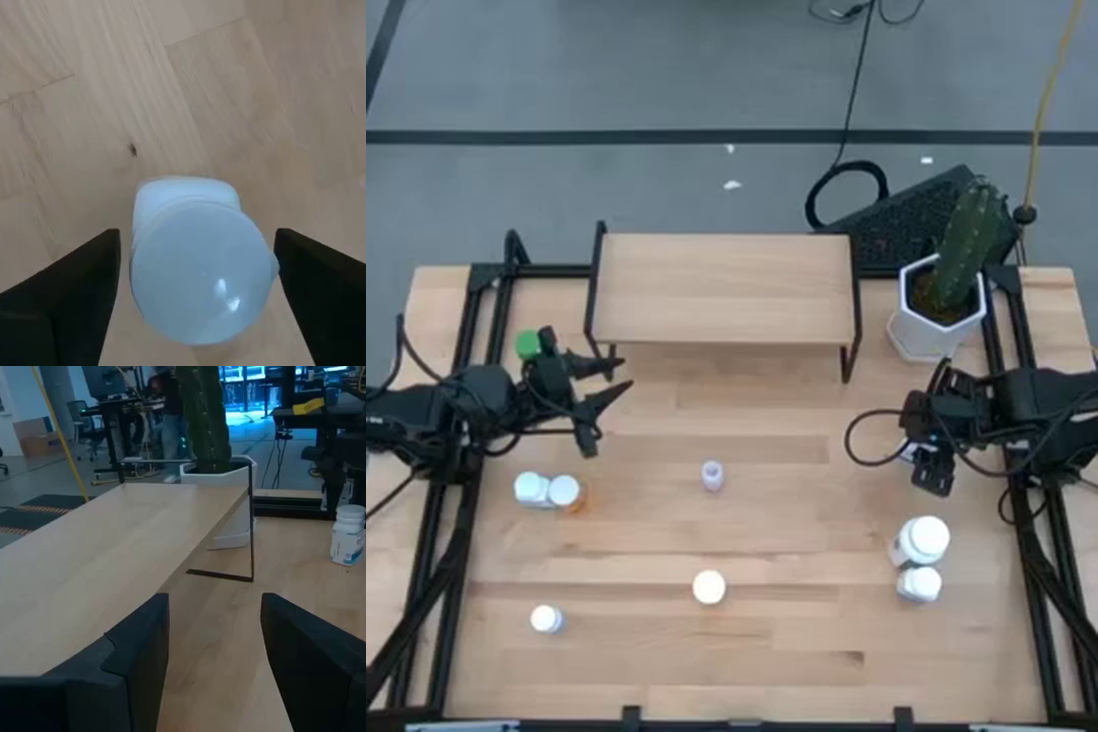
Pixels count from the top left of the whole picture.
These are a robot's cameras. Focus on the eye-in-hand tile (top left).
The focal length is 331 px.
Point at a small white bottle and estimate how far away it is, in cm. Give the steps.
Pixel: (200, 261)
Edges: (130, 261), (277, 261)
Size in the image = 277 - 130 = 147 px
Real size ≈ 4.0 cm
Distance from the camera = focal length * real size / size in the image = 331 * 4.0 / 147 = 9.0 cm
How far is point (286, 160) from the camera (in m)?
0.175
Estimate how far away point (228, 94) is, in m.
0.171
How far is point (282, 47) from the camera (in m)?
0.172
